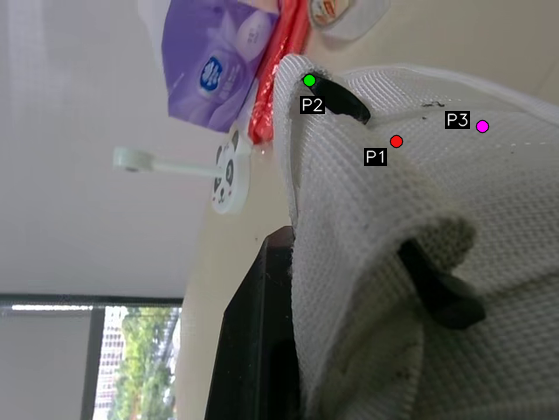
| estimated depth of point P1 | 0.073 m |
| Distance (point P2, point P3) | 0.041 m |
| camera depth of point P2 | 0.070 m |
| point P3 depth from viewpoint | 0.077 m |
